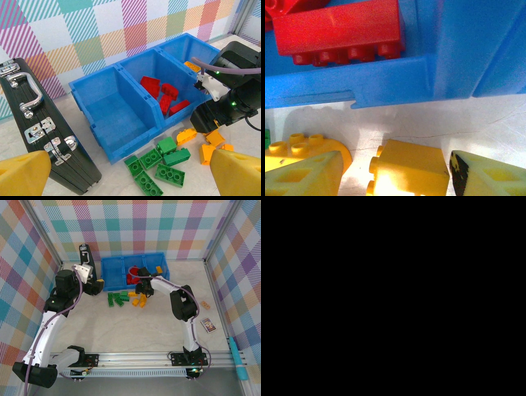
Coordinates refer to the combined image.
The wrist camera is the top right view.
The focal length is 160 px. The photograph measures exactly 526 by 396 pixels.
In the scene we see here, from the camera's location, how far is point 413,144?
11.3 centimetres

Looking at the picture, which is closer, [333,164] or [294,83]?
[294,83]

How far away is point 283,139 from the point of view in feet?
0.426

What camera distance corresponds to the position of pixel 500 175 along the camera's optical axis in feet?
0.229

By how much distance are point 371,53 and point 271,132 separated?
0.113 metres

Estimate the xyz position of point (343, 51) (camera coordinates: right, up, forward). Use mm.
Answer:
(-27, 25, 85)

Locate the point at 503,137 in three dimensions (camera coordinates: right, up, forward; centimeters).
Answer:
(7.2, -2.5, 10.4)

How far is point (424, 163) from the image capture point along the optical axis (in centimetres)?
9.0

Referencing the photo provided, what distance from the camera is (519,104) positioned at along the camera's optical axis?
0.100 metres

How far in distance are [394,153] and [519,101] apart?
0.085 metres

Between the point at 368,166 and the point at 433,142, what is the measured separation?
2.08 inches

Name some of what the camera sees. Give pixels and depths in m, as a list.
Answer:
- yellow brick (408, 165): 0.086 m

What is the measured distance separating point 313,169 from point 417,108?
0.230ft

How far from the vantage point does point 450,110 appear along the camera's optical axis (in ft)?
0.350

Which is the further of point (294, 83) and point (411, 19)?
point (411, 19)

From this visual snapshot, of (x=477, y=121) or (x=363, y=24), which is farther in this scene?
(x=477, y=121)

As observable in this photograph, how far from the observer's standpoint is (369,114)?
0.116 m

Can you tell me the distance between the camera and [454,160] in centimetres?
8.6
